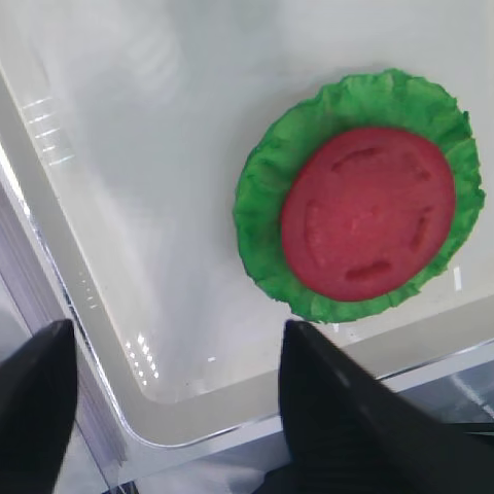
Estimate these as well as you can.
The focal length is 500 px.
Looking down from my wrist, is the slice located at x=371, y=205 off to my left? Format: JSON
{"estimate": false}
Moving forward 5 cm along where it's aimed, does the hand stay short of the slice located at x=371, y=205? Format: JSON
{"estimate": true}
